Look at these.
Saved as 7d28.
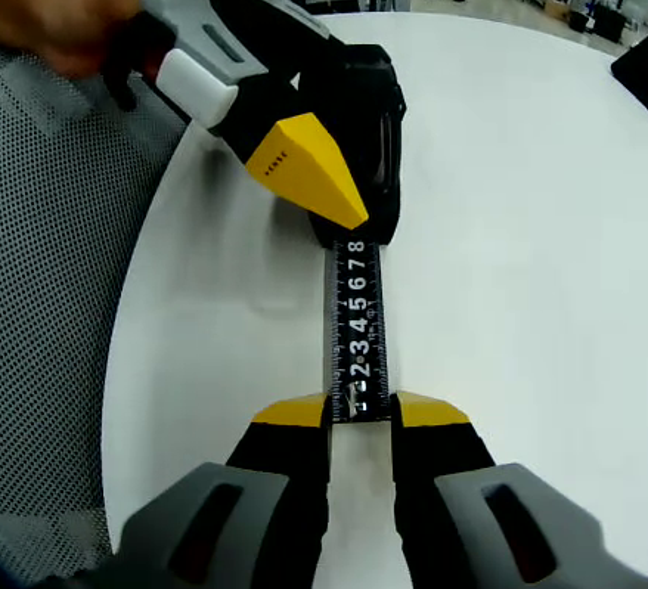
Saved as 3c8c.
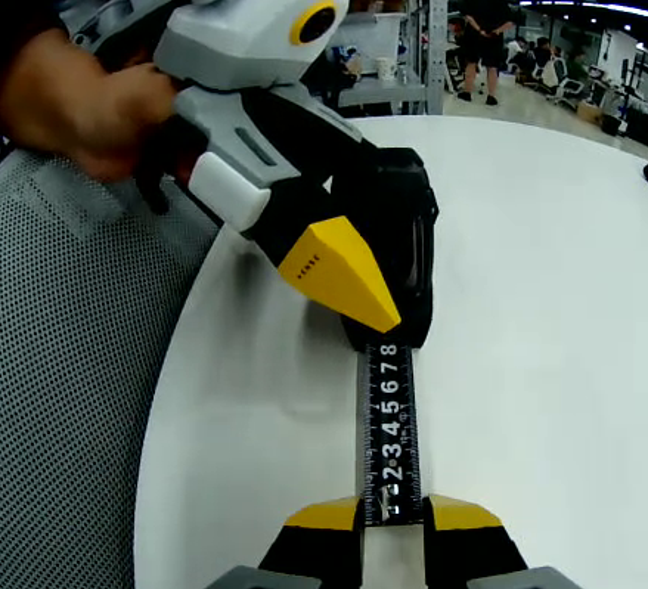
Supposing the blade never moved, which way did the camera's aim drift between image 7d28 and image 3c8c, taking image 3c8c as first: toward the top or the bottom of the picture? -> The bottom
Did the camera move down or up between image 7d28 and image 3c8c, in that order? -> Up
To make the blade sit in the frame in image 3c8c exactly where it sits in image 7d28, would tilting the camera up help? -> No
